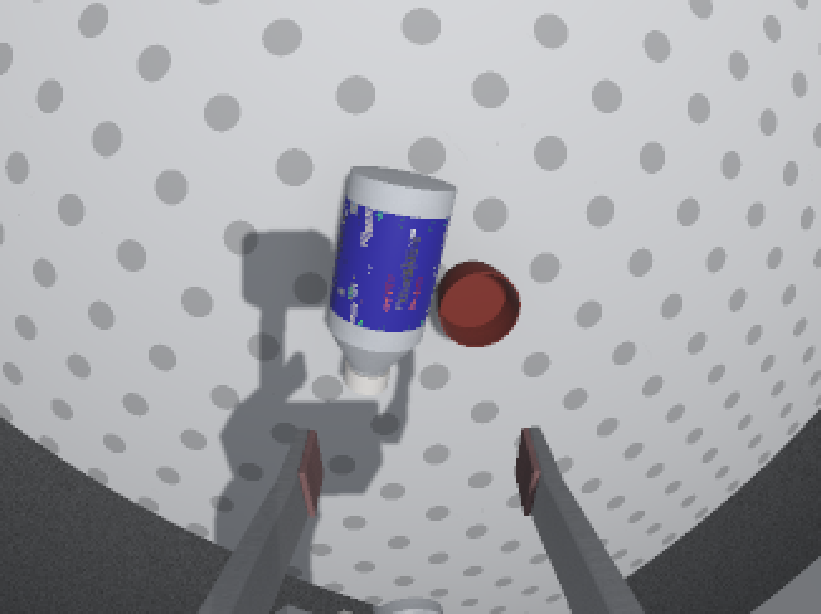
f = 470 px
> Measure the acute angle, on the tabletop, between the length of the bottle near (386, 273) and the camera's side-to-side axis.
79 deg.
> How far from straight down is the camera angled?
26 deg.
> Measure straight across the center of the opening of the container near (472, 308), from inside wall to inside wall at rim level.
5.2 centimeters.
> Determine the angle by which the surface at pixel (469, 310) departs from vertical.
90 deg.
